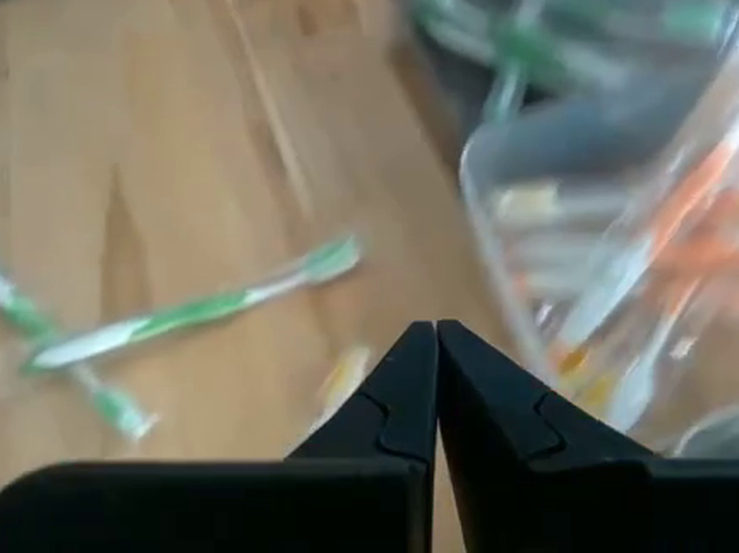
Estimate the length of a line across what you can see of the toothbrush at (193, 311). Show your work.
Actual size ≈ 18.7 cm
Edge pixels: (31, 371), (361, 250)
Apparent size = √((361 − 31)² + (371 − 250)²) = 351 px
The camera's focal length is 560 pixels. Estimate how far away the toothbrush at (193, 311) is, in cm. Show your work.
Depth = focal length × actual size ÷ apparent size = 560 × 18.7 ÷ 351 = 29.8 cm
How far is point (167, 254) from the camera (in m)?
0.320
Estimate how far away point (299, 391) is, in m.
0.272
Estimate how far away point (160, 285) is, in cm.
31.0
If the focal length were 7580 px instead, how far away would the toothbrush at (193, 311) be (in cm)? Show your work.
Depth = focal length × actual size ÷ apparent size = 7580 × 18.7 ÷ 351 = 403.8 cm
